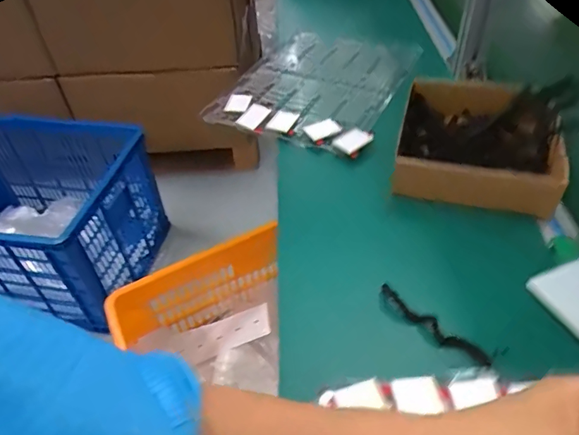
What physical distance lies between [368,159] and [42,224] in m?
1.05

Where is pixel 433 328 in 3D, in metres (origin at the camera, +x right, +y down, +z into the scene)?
(0.135, 0.104, 0.438)

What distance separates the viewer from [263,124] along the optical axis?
2.155ft

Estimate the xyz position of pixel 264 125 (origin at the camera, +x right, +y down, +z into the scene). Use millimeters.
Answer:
(-35, -129, 654)

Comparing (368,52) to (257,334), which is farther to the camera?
(257,334)

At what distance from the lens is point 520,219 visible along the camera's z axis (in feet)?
1.73

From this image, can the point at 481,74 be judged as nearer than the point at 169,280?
Yes

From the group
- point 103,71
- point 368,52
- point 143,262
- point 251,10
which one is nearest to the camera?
point 368,52

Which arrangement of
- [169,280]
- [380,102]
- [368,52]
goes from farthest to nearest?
[169,280]
[368,52]
[380,102]

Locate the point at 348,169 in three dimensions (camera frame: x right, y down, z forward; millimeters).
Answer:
(76, -61, 601)

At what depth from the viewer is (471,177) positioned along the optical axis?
20.92 inches

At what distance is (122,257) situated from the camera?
1231mm

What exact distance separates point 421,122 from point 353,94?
11.7 cm

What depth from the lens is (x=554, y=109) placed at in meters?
0.58

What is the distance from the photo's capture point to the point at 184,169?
60.71 inches

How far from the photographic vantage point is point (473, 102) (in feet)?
2.06

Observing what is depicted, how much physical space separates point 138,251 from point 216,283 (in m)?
0.42

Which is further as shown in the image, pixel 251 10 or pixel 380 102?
pixel 251 10

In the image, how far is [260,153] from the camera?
1604 millimetres

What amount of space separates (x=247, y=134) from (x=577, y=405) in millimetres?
1432

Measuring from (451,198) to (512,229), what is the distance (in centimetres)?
7.4

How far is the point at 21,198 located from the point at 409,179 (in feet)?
3.92

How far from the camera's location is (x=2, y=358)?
0.523ft
